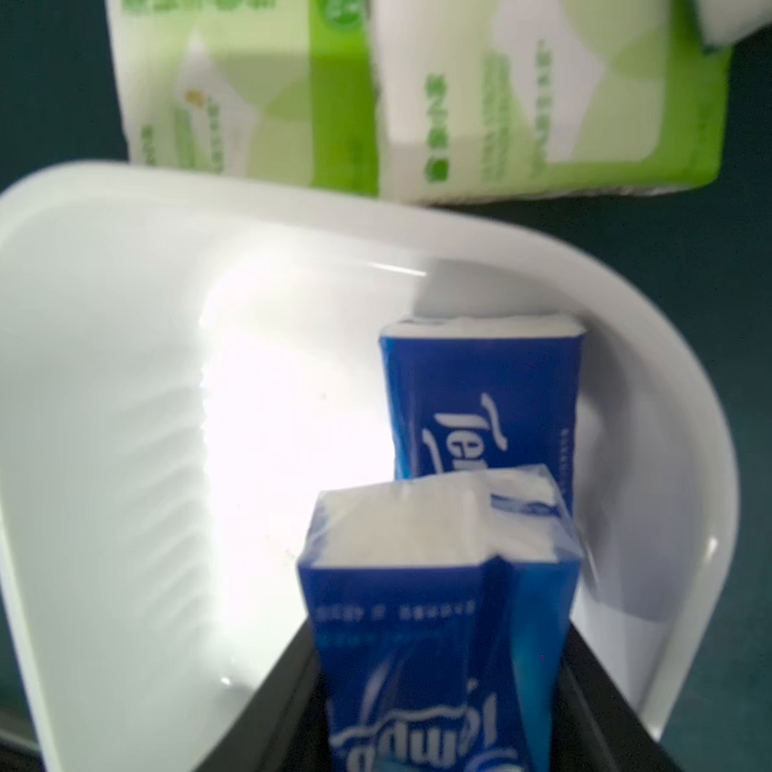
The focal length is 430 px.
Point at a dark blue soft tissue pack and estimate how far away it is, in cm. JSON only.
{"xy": [437, 564], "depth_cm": 5.9}
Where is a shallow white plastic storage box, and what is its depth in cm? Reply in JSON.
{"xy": [172, 309], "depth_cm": 14.2}
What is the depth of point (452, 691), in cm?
6.3
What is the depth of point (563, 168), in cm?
8.3
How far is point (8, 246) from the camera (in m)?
0.09
